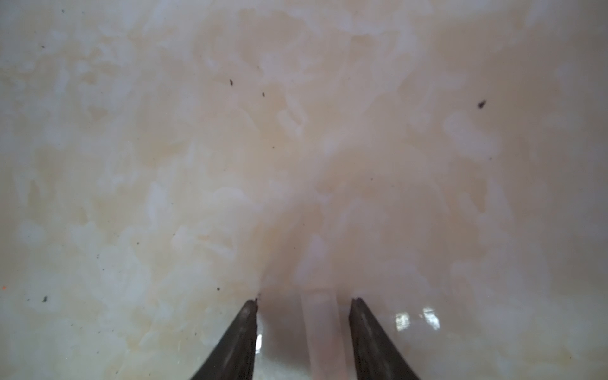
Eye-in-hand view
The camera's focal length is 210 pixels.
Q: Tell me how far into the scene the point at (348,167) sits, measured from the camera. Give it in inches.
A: About 3.9 inches
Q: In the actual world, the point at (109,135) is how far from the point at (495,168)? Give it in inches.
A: About 7.4 inches
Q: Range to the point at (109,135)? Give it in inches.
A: About 4.4 inches
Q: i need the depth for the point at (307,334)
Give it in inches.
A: About 3.9 inches
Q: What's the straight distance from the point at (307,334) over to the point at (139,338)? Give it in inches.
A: About 3.4 inches
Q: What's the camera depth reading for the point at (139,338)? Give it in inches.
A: About 4.3 inches
